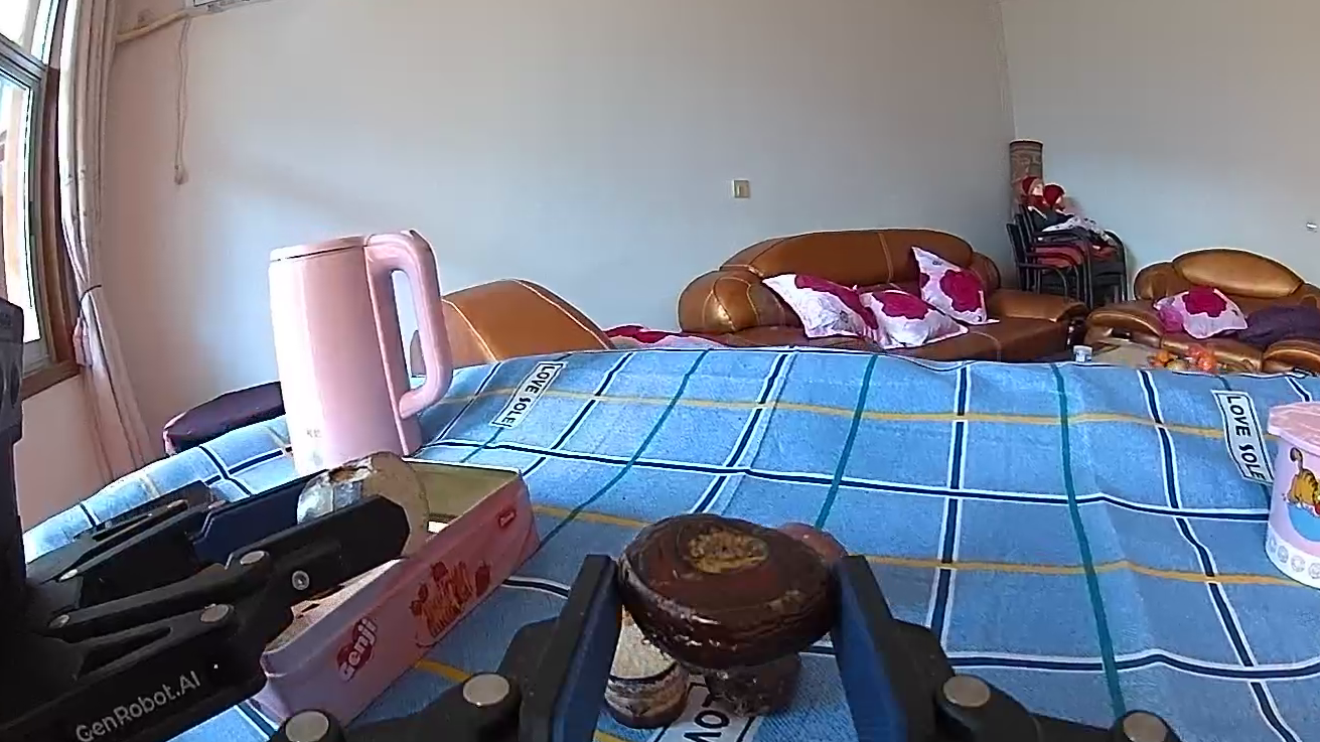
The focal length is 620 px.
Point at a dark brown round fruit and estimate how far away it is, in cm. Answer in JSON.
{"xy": [726, 592], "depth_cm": 10.6}
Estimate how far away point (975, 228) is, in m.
3.821
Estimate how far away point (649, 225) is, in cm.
267.8
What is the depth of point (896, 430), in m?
0.437
